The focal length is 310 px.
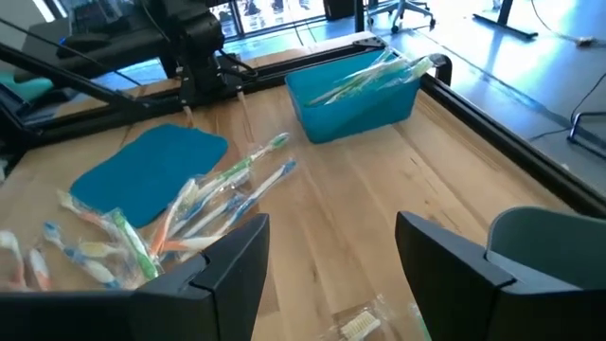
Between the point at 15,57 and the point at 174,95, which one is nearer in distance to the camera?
the point at 15,57

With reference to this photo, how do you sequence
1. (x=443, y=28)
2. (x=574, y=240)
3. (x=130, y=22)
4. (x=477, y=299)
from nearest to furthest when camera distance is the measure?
1. (x=477, y=299)
2. (x=574, y=240)
3. (x=130, y=22)
4. (x=443, y=28)

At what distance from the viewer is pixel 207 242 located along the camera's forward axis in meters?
0.333

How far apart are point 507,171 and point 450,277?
1.195ft

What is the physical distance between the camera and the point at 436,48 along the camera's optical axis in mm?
2587

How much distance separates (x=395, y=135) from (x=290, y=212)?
0.200 m

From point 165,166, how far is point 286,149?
0.622 feet

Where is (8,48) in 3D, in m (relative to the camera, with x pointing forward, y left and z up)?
(0.480, 0.473, 0.190)

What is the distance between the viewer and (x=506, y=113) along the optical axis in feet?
5.943

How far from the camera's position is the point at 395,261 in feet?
0.995

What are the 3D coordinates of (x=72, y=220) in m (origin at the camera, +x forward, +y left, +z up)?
(0.409, 0.319, -0.068)

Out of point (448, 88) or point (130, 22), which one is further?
point (130, 22)

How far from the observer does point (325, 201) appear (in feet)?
1.234

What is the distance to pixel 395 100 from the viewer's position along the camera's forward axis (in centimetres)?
44.8

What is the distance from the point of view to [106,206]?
0.417 meters

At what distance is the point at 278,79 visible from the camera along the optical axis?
0.614m

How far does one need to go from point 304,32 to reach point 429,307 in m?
3.424
